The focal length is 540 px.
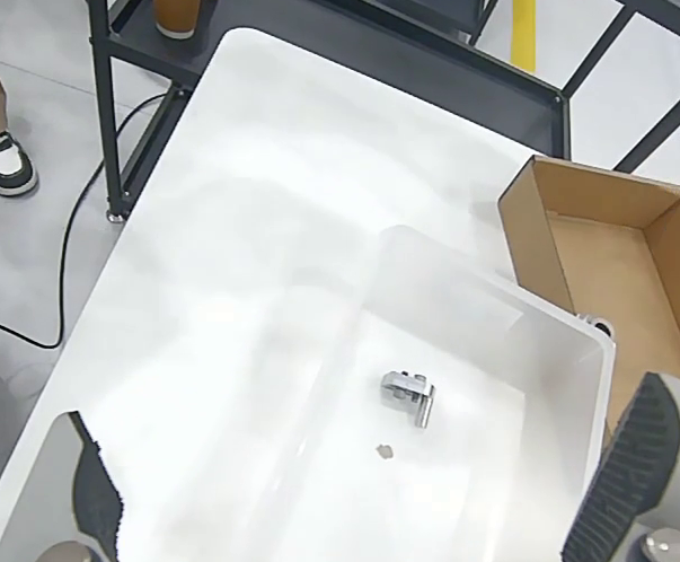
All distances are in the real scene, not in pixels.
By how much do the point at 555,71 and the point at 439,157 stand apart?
4.301ft

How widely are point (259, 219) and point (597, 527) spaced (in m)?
0.404

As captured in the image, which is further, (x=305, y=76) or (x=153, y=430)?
(x=305, y=76)

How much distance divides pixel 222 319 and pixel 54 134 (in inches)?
37.08

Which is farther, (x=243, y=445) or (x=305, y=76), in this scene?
(x=305, y=76)

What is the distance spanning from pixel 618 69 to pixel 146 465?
2.105 meters

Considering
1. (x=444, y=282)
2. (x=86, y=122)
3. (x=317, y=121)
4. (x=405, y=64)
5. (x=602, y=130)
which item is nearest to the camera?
(x=444, y=282)

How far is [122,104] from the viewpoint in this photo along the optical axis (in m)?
1.215

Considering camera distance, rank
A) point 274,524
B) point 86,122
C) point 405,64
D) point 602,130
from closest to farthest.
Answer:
point 274,524, point 405,64, point 86,122, point 602,130

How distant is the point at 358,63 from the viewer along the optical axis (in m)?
0.888

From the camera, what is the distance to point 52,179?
1105mm

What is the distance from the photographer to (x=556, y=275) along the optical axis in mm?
463

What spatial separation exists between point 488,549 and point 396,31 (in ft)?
2.818

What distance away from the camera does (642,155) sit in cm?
83.9

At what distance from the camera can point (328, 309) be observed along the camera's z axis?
435mm

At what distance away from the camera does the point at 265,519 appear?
34.4 centimetres

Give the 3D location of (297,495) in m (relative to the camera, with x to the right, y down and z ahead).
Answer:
(-0.031, 0.148, 0.357)

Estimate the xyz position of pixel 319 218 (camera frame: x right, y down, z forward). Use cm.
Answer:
(-1.8, -5.0, 47.8)

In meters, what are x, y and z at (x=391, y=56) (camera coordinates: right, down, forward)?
(0.084, -0.360, 0.918)

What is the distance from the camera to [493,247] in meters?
0.520

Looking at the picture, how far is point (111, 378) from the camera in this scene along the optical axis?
36.4 cm

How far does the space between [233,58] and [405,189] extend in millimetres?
204

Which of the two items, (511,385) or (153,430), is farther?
(511,385)
